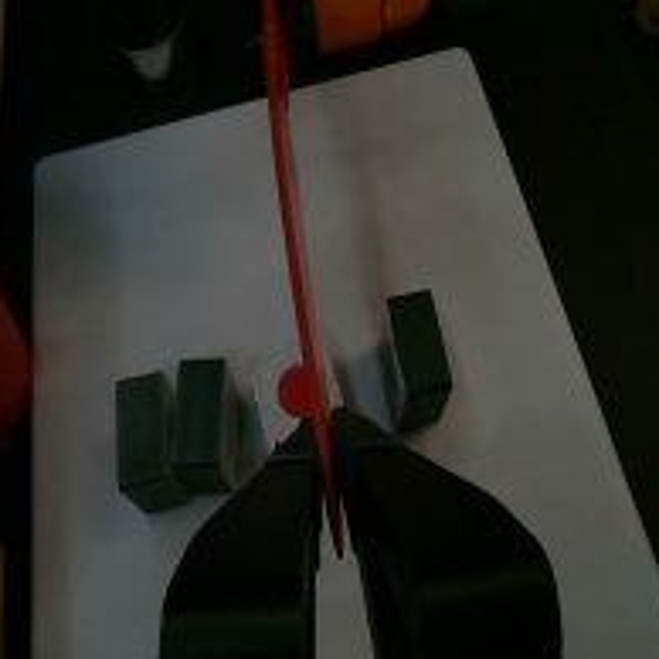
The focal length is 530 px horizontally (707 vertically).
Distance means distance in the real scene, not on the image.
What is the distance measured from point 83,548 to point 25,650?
0.036 meters

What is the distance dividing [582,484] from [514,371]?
0.145 feet

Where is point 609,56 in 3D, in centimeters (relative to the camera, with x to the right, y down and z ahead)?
(15.8, -11.6, 29.8)

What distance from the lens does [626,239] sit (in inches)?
9.99

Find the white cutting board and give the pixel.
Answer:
[484, 219]

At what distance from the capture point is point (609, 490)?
0.211 m

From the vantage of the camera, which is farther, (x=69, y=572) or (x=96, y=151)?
(x=96, y=151)

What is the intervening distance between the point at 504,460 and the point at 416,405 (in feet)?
0.138

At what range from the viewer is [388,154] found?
0.281m

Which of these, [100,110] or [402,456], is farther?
[100,110]

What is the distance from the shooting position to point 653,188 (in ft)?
0.864

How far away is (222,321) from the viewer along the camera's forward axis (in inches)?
9.84

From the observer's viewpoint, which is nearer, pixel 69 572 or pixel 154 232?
pixel 69 572

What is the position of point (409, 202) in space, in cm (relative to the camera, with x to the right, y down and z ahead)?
(4.1, -4.8, 26.9)

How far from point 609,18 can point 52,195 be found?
326mm

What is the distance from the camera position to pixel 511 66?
11.80 inches

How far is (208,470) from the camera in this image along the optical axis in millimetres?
204

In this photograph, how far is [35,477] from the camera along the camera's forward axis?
8.93 inches
